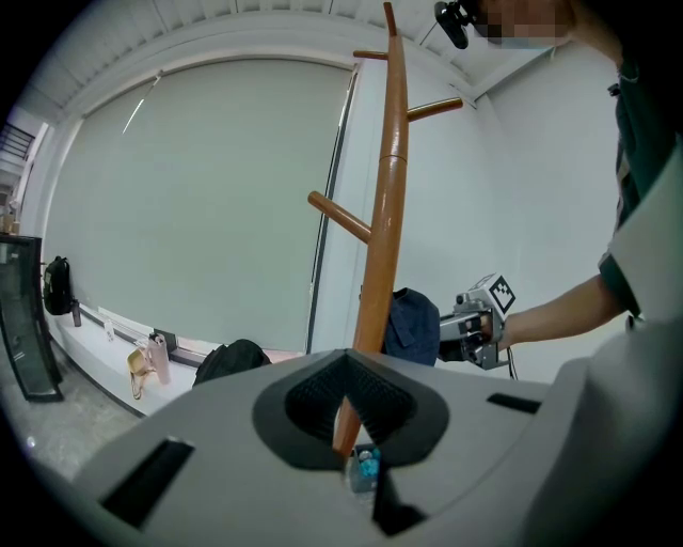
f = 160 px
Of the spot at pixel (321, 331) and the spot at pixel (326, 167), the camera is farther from the spot at pixel (326, 167).
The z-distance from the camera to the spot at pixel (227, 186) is 24 inches.
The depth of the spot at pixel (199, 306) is 25 inches.
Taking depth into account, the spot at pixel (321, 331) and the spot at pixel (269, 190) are 26 inches apart.
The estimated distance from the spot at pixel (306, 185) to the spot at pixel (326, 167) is 5 inches.
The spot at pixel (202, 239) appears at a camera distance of 24 inches.
